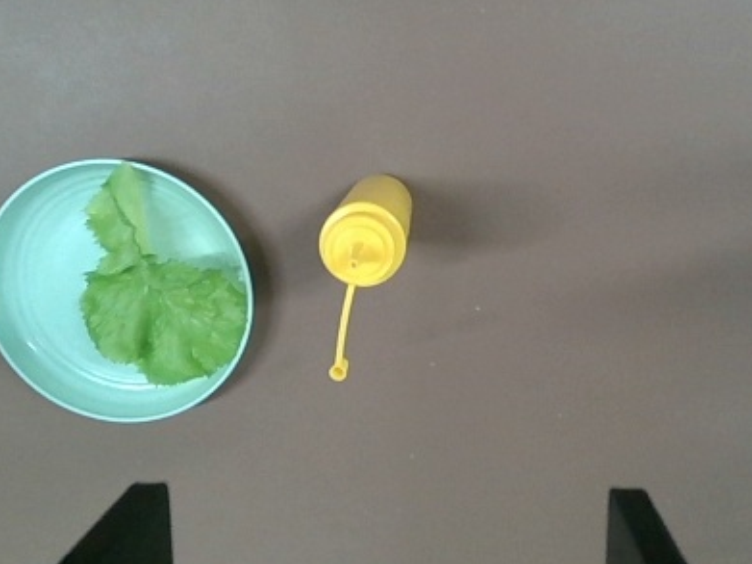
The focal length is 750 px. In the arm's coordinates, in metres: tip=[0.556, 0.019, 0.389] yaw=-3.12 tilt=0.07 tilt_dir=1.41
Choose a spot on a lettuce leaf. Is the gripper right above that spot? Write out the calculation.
Lettuce leaf: pixel (160, 316)
Where the gripper would land: (431, 217)
Error right in the picture ≈ -0.203 m
Error up in the picture ≈ -0.069 m
Picture right, in the arm's axes = (cos(yaw), sin(yaw)) = (cos(-3.12), sin(-3.12)) = (-1.000, -0.022)
Picture up, in the arm's axes = (-sin(yaw), cos(yaw)) = (0.022, -1.000)
Move = error right × picture right + error up × picture up = -0.203 × (-1.000, -0.022) + (-0.069) × (0.022, -1.000) = (0.201, 0.073) m
Goal = tip + move = (0.556, 0.019) + (0.201, 0.073) = (0.757, 0.092) m
Length of the move = √(0.201² + 0.073²) = 0.214 m
Lined up (within 0.02 m)? 0.214 ≥ 0.02, so no
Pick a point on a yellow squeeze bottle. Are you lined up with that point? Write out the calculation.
Yellow squeeze bottle: pixel (366, 235)
Where the gripper would land: (431, 217)
Error right in the picture ≈ -0.033 m
Error up in the picture ≈ 0.015 m, after correcting for the viewing angle (in raw pixels, the point is below the landing spot)
Picture right, in the arm's axes = (cos(yaw), sin(yaw)) = (cos(-3.12), sin(-3.12)) = (-1.000, -0.022)
Picture up, in the arm's axes = (-sin(yaw), cos(yaw)) = (0.022, -1.000)
Move = error right × picture right + error up × picture up = -0.033 × (-1.000, -0.022) + 0.015 × (0.022, -1.000) = (0.033, -0.014) m
Goal = tip + move = (0.556, 0.019) + (0.033, -0.014) = (0.589, 0.005) m
Length of the move = √(0.033² + (-0.014)²) = 0.036 m
Lined up (within 0.02 m)? 0.036 ≥ 0.02, so no
